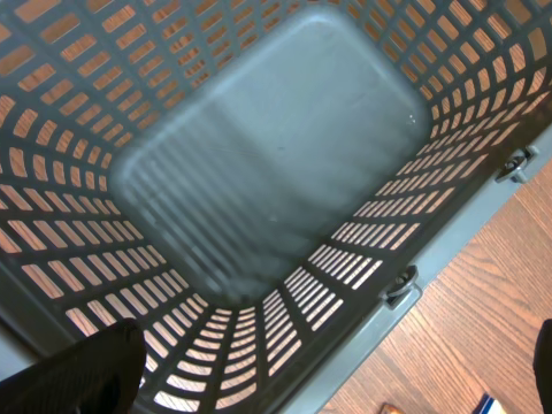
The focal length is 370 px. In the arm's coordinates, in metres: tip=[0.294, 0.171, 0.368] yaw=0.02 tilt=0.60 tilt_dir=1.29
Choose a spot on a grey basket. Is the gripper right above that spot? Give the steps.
Grey basket: pixel (308, 173)
Where the gripper would land: (273, 269)
Gap right in the image ≈ 0.040 m
Gap up in the image ≈ 0.117 m
Image right, in the arm's axes = (cos(yaw), sin(yaw)) = (cos(0.02), sin(0.02)) = (1.000, 0.020)
Image up, in the arm's axes = (-sin(yaw), cos(yaw)) = (-0.020, 1.000)
Move = gap right × image right + gap up × image up = 0.040 × (1.000, 0.020) + 0.117 × (-0.020, 1.000) = (0.038, 0.118) m
Target = tip + move = (0.294, 0.171) + (0.038, 0.118) = (0.332, 0.289) m
Distance to move = √(0.038² + 0.118²) = 0.124 m
Lined up (within 0.02 m)? 0.124 ≥ 0.02, so no
